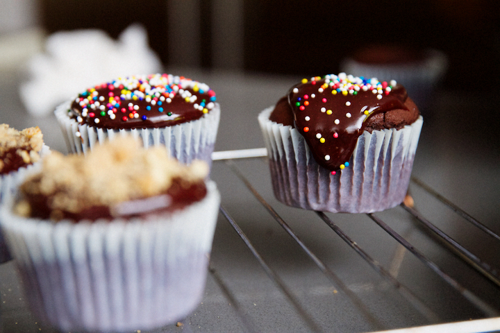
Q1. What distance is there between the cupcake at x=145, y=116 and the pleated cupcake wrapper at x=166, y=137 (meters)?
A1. 0.014 meters

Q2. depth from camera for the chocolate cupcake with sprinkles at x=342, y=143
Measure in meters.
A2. 0.314 meters

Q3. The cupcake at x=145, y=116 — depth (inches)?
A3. 13.0 inches

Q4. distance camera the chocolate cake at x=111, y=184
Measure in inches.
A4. 9.6 inches

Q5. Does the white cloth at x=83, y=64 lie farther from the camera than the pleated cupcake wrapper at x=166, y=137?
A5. yes

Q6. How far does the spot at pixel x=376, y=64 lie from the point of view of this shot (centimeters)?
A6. 53.8 centimeters

